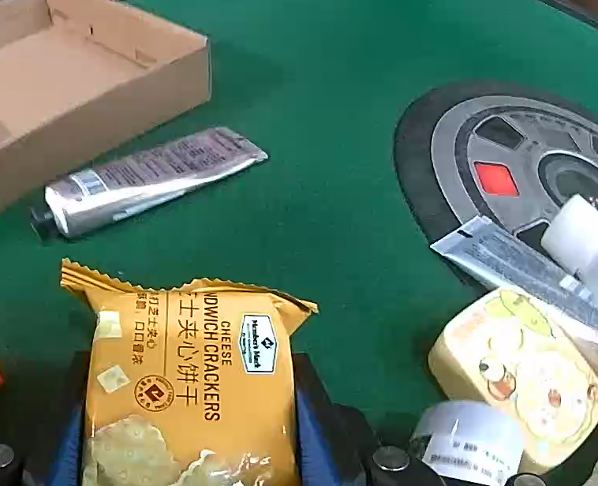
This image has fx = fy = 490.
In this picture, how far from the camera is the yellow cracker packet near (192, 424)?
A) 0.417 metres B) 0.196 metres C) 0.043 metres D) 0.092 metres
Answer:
D
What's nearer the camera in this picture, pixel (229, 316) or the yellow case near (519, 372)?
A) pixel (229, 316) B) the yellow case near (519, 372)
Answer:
A
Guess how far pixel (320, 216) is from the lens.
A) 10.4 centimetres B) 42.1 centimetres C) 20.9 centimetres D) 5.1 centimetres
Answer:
C
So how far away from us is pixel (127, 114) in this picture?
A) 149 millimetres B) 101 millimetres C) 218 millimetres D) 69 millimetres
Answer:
C
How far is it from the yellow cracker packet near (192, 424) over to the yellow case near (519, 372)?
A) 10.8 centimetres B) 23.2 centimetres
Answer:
A
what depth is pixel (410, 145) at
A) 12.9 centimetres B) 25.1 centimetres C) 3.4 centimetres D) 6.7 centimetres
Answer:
B
